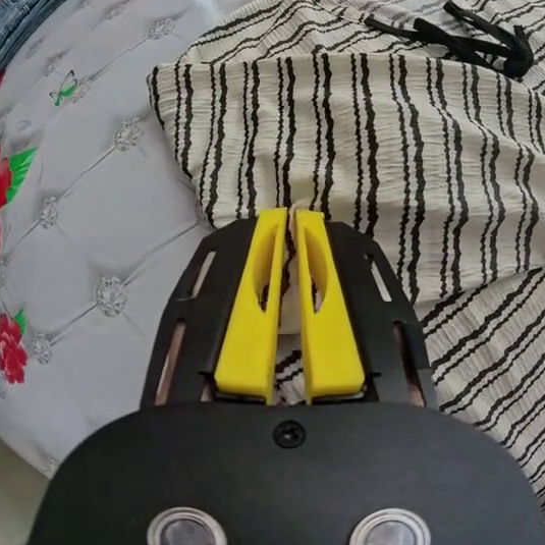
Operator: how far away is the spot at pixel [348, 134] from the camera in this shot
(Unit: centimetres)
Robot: The depth is 16.1 cm.
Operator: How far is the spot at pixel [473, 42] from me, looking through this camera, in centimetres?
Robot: Roughly 13.7 cm from the viewpoint.
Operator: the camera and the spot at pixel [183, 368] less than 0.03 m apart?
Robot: no
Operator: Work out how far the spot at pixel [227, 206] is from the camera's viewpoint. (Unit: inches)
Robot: 7.1 in from the camera.
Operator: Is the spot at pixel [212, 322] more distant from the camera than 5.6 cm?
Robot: yes
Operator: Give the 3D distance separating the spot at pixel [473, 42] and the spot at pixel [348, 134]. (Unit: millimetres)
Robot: About 140 mm, straight-line.
